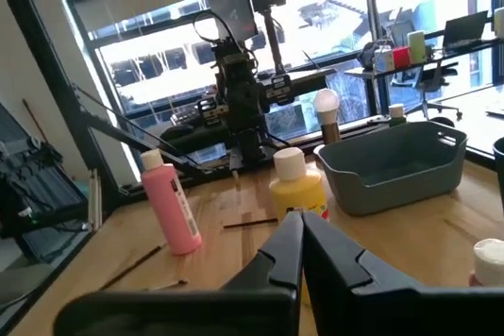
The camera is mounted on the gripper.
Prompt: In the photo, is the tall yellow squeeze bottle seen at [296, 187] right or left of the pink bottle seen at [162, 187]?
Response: right

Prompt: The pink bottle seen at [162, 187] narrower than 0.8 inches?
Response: No.

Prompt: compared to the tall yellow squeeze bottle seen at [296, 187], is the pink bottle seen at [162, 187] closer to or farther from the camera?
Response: farther

